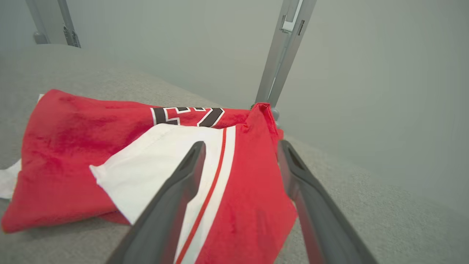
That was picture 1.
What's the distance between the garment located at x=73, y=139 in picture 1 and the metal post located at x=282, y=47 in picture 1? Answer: 45.3 cm
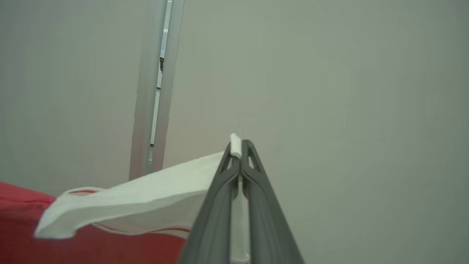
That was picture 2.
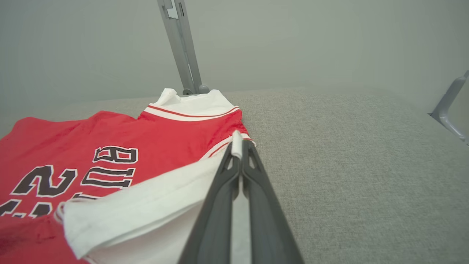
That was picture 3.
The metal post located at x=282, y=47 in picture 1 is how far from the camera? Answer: 45.2 cm
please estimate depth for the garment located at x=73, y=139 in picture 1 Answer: 15.9 cm
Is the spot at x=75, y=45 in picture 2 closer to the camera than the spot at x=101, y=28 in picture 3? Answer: Yes
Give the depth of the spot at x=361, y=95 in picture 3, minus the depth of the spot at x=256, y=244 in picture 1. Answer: 17.4 cm
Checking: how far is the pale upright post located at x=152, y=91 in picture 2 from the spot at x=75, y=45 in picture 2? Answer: 19.5 cm
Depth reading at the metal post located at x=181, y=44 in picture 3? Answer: 54.1 cm
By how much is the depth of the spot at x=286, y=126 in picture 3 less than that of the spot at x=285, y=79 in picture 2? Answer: 11.6 cm
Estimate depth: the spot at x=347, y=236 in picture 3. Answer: 14.6 cm
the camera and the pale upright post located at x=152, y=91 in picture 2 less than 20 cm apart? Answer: No
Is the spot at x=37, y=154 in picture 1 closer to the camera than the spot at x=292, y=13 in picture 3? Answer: Yes
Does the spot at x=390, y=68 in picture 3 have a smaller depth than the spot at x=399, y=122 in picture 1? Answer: No
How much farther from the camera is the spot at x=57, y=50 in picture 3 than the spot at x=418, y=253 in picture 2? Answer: 14.4 cm
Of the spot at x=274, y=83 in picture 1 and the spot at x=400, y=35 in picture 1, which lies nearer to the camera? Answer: The spot at x=400, y=35 in picture 1
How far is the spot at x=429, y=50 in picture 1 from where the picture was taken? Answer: 33.9 cm
